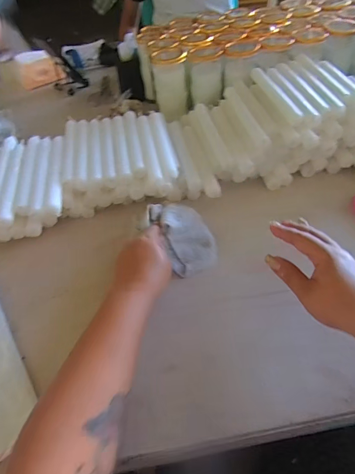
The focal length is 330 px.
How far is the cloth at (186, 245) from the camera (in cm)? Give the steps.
Edges: (153, 204), (190, 276)
Physical size ≈ 11.9 cm
Size in pixels = √((190 − 153)² + (276 − 204)²) = 81 px
Distance from the camera = focal length × physical size / size in pixels = 330 × 11.9 / 81 = 48.5 cm
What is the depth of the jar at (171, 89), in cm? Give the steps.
Edges: (168, 48), (169, 121)
Physical size ≈ 15.2 cm
Size in pixels = √((169 − 168)² + (121 − 48)²) = 73 px
Distance from the camera = focal length × physical size / size in pixels = 330 × 15.2 / 73 = 68.7 cm
